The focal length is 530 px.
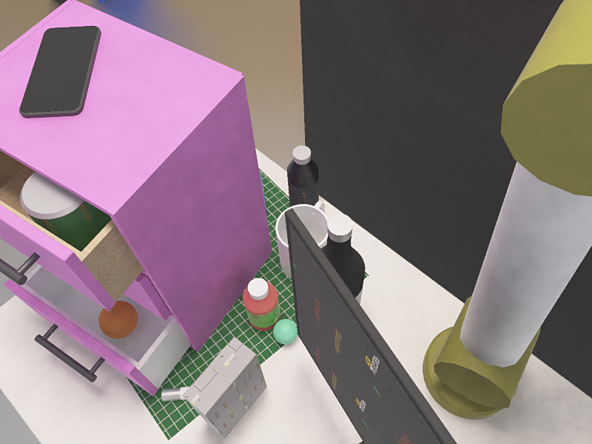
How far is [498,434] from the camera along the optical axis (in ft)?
2.574

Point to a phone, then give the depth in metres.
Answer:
[61, 72], 0.605 metres

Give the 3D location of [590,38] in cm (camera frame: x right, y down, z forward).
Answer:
(16.4, -10.2, 29.7)

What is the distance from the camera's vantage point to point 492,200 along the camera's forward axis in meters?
1.042

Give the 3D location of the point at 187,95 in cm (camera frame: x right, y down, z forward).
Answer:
(-12.0, -14.0, 59.0)

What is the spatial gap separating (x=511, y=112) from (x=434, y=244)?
99.9 centimetres

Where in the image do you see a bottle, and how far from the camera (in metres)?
[261,304], 0.808 metres

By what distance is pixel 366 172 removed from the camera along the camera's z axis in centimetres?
130.9

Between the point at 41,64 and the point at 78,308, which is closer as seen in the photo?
the point at 41,64

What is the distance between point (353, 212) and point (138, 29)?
943 mm

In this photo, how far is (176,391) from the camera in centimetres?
81.8

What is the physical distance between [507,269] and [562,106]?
0.730 feet

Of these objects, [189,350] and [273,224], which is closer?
[189,350]

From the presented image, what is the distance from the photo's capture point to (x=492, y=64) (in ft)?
2.728

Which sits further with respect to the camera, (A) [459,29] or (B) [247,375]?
(A) [459,29]

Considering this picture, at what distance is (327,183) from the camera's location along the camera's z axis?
4.912 feet

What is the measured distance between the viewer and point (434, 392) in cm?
79.6

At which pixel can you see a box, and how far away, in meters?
(227,387), 0.672 meters

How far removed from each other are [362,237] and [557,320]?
51.2 centimetres

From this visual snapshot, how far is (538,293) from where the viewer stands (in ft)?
1.656
